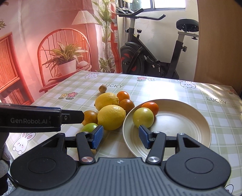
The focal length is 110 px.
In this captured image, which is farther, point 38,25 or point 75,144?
point 38,25

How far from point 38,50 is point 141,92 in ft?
2.10

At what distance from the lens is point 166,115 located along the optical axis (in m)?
0.27

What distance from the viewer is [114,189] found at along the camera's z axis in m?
0.04

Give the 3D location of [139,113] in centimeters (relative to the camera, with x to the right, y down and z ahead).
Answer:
(4.0, 2.9, 22.9)

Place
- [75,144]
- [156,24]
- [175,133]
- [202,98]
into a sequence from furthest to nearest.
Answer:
[156,24] → [202,98] → [175,133] → [75,144]

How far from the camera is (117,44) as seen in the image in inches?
45.73

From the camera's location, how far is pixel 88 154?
0.202 ft

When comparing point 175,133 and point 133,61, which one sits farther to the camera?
point 133,61

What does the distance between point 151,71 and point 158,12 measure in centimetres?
73.6

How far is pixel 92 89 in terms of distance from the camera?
0.43 m

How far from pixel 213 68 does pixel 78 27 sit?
89.1 centimetres

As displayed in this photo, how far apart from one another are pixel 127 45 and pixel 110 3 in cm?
54.2

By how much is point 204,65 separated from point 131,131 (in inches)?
21.46

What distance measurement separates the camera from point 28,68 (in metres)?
0.49

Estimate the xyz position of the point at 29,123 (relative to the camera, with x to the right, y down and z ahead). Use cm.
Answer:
(-7.5, 2.0, 7.1)

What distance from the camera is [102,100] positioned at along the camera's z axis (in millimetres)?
280

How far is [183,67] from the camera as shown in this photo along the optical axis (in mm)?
1129

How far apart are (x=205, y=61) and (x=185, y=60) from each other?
73.9cm

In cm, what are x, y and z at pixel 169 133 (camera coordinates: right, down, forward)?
(10.7, 7.3, 22.1)

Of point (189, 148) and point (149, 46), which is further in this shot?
point (149, 46)

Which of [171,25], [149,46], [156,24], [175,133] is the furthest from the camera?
[149,46]

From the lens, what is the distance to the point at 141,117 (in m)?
0.22
